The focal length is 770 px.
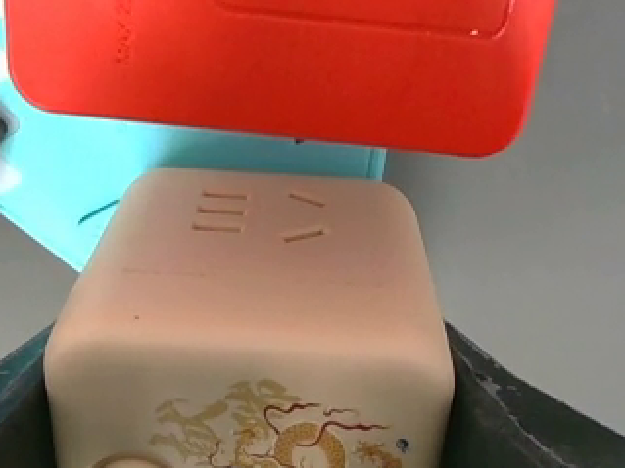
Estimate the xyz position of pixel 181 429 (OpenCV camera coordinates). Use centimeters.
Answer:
(-1.8, 2.6, 10.3)

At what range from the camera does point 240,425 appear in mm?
103

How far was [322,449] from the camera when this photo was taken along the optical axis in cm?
10.4

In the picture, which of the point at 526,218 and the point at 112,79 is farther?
the point at 526,218

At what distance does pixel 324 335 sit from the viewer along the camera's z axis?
0.331ft

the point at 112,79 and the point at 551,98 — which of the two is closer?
the point at 112,79

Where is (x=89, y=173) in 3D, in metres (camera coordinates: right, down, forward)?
(-0.046, -0.012, 0.155)

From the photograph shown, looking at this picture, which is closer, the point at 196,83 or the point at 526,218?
the point at 196,83

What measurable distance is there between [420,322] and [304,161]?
0.173 feet

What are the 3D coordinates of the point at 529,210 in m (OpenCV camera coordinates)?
(0.055, -0.006, 0.198)

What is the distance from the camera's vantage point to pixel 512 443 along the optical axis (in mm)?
89

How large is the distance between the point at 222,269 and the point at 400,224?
3.4 cm

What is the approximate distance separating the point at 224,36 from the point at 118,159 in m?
0.06

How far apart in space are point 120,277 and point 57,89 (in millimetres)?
28

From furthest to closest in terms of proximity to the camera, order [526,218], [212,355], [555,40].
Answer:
[526,218], [555,40], [212,355]

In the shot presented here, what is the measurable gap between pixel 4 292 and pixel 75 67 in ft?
0.49

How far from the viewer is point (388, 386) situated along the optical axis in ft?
0.33

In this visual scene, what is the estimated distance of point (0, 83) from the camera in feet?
0.50

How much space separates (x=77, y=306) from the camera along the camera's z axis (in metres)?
0.10

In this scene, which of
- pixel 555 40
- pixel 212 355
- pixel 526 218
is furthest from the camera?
pixel 526 218

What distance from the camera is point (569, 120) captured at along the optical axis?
0.611 feet

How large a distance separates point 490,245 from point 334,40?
11.6 centimetres

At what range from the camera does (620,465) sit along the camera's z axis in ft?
0.26
